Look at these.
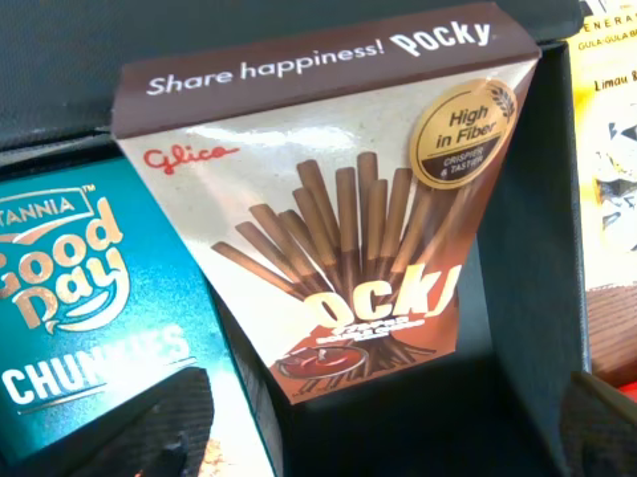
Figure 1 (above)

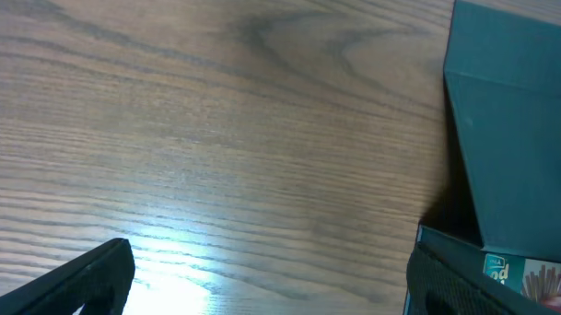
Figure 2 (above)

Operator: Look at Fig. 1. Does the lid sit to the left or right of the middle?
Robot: left
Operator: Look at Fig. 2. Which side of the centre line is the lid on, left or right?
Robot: right
